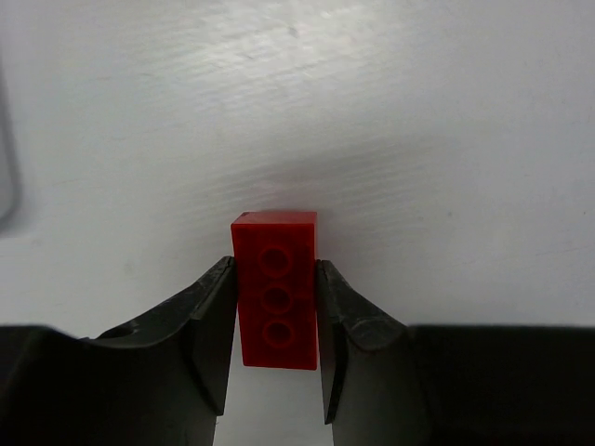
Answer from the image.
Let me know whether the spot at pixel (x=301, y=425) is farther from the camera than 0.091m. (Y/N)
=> Y.
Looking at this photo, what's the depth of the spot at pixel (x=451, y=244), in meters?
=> 0.176m.
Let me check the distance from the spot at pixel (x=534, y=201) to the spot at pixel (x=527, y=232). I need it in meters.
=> 0.015m.
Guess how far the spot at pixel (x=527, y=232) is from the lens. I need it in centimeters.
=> 17.3cm.
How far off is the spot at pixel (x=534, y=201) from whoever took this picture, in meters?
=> 0.168m.
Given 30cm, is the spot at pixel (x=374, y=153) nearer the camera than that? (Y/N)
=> Y.
